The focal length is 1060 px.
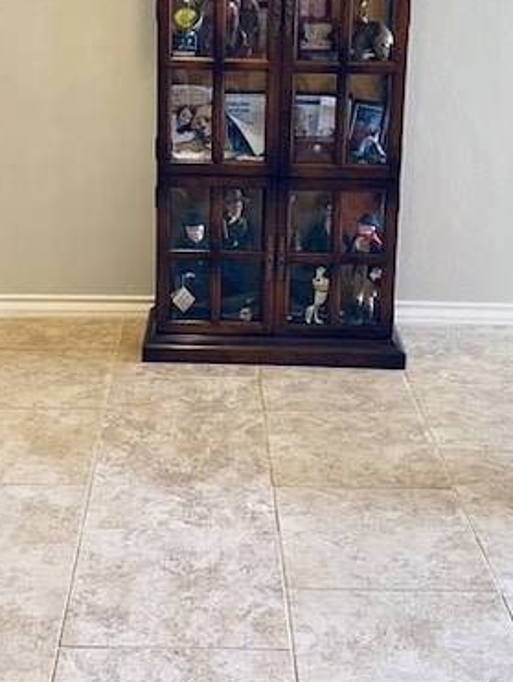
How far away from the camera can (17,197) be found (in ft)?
11.8

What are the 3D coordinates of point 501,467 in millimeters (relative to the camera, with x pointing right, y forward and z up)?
(631, 2881, -317)

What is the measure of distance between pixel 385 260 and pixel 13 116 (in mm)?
1331

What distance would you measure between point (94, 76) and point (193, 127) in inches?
18.1

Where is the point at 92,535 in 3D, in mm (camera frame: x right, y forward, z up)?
(-374, 2487, -433)

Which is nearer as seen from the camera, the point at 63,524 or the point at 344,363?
the point at 63,524

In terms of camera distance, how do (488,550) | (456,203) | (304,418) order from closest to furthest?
(488,550) → (304,418) → (456,203)

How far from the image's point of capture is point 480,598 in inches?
92.4

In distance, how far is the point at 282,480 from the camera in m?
2.76

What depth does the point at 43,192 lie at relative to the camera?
11.8ft

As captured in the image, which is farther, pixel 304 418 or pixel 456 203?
pixel 456 203

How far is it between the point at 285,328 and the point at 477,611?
134cm

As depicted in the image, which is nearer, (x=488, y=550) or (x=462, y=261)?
(x=488, y=550)

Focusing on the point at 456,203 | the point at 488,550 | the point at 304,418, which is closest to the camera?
the point at 488,550

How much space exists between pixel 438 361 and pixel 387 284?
320 millimetres

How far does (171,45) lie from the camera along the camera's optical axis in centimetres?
313

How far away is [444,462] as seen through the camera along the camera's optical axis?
289cm

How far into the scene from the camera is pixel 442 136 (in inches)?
141

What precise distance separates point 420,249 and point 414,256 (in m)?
0.03

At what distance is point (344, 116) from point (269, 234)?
1.45 ft

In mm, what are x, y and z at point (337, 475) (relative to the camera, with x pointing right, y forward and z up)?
(202, 2797, -330)

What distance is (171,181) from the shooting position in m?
3.27

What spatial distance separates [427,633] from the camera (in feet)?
7.31
